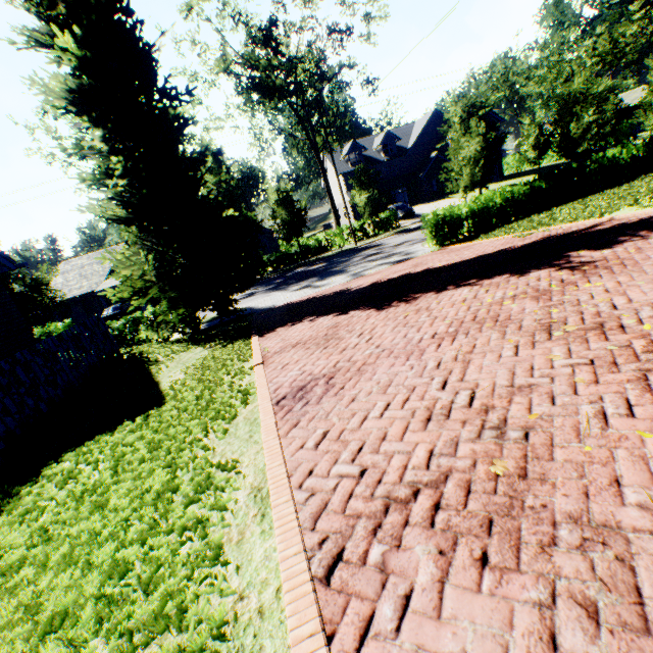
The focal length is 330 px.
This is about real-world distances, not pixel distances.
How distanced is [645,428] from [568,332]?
1785mm

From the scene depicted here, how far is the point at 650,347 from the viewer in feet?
10.3

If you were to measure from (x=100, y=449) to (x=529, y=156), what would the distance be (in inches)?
1574

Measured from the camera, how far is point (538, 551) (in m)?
1.81

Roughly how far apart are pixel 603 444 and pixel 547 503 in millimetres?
691

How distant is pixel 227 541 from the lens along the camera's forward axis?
8.33ft

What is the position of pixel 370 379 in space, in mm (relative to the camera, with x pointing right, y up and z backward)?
(589, -697, -4332)

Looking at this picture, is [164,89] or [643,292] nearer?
[643,292]

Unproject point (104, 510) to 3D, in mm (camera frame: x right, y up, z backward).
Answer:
(-2170, -1801, -3193)

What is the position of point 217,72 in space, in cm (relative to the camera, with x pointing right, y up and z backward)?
(-878, 2049, -2639)

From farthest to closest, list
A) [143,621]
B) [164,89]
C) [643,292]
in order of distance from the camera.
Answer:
[164,89] → [643,292] → [143,621]

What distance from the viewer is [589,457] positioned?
224 centimetres

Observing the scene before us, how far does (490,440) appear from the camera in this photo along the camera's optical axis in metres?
2.67

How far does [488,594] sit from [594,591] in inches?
19.0

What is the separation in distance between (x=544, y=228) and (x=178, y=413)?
40.1 ft

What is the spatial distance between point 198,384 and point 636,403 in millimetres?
6510

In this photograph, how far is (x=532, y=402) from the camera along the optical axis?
2.93 meters

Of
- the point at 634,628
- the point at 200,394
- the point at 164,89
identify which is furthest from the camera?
the point at 164,89

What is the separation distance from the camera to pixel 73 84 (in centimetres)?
962

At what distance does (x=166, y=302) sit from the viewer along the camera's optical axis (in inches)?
429

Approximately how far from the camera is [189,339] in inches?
501

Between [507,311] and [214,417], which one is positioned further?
[507,311]

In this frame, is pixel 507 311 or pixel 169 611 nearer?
pixel 169 611
